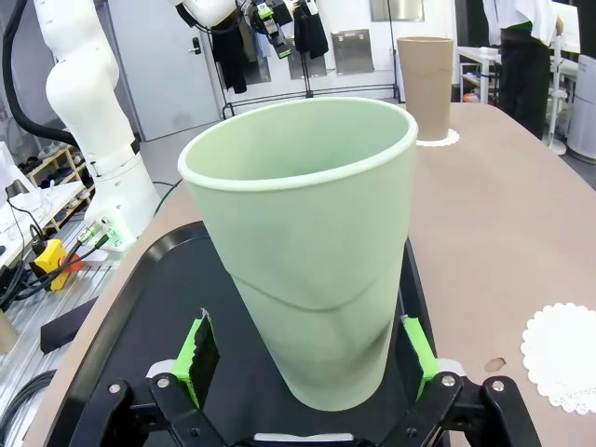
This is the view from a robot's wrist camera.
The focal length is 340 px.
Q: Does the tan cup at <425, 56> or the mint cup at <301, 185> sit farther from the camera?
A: The tan cup
